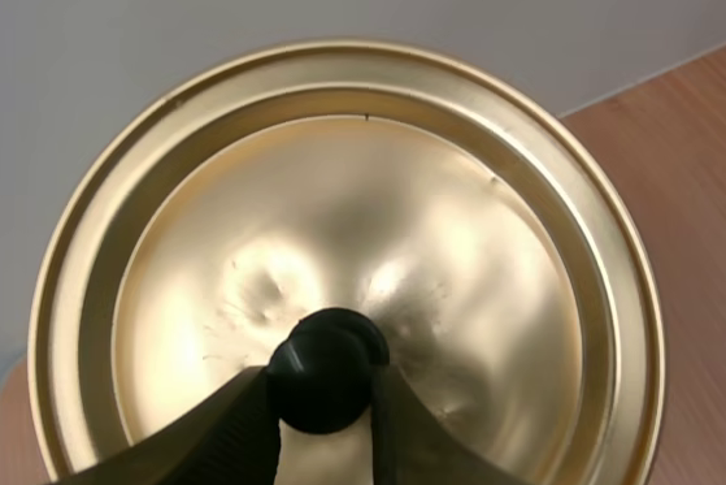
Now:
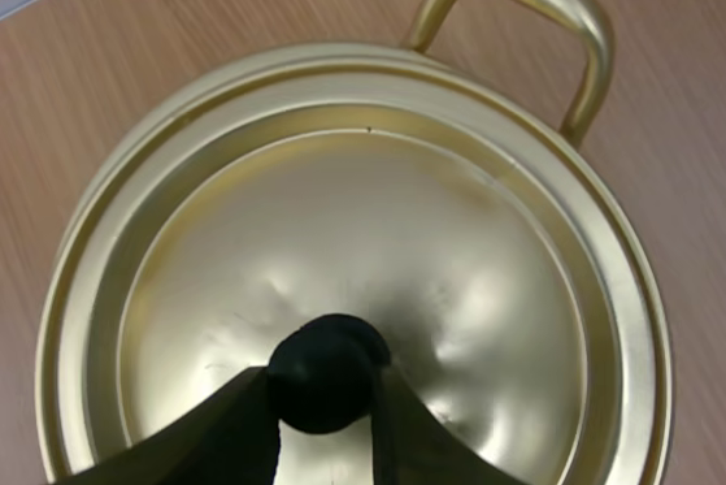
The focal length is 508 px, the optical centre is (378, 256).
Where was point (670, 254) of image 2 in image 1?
[671, 422]
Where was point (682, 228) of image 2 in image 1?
[678, 405]
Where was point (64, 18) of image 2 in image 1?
hidden
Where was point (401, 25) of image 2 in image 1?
hidden
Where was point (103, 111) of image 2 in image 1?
hidden
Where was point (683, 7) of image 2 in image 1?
[669, 264]
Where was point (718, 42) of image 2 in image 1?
[693, 286]
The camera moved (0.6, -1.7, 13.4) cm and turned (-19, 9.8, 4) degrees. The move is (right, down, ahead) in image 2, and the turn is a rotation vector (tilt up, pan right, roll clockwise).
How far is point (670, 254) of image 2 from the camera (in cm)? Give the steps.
In image 1: (671, 422)
Lens distortion: small
With the camera's turn undone = (671, 422) rotated by (19, -9.8, -4) degrees = (559, 227)
Parallax in x = 559 - 670 = -111 px
Pixels from centre = 559 - 378 = 181 px
Depth = (focal length · move right - pixels from centre · move ahead) / parallax = (508 · 0.6 - 181 · 13.4) / (-111) = (304.8 - 2425.4) / (-111) = -2120.6 / (-111) = 19.1 cm
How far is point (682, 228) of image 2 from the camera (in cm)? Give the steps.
In image 1: (678, 405)
Lens distortion: small
With the camera's turn undone = (678, 405) rotated by (19, -9.8, -4) degrees = (566, 212)
Parallax in x = 566 - 682 = -116 px
Pixels from centre = 566 - 378 = 188 px
Depth = (focal length · move right - pixels from centre · move ahead) / parallax = (508 · 0.6 - 188 · 13.4) / (-116) = (304.8 - 2519.2) / (-116) = -2214.4 / (-116) = 19.1 cm
